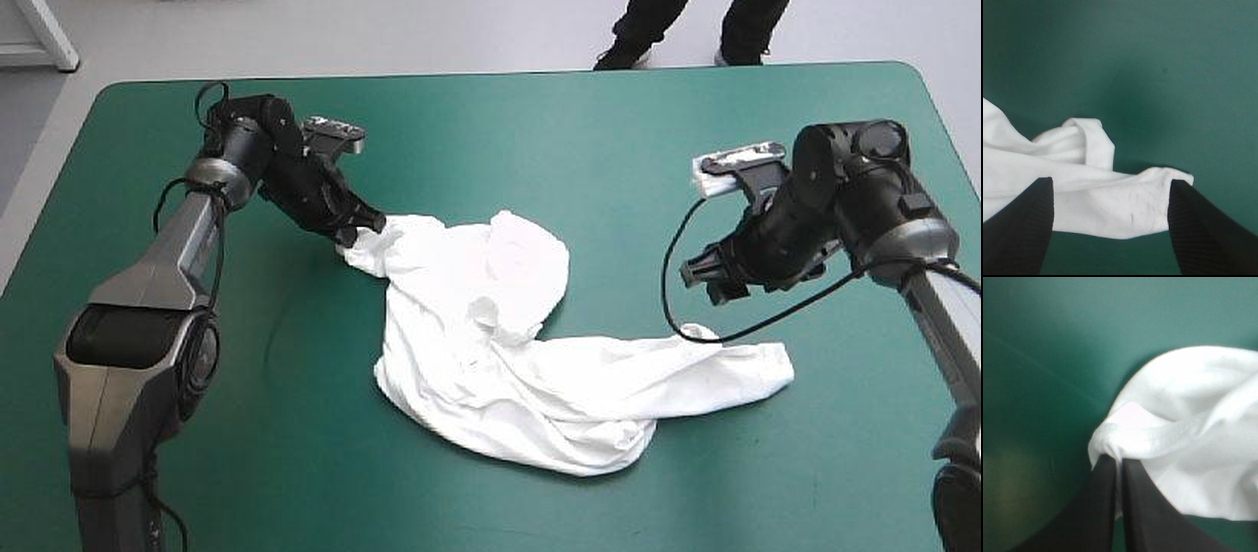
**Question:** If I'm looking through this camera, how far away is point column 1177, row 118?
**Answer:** 0.226 meters.

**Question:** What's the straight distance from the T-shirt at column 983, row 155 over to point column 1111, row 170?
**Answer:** 0.106 meters.

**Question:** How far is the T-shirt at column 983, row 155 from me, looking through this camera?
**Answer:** 0.230 meters.

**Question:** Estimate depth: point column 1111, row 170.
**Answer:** 0.226 meters.

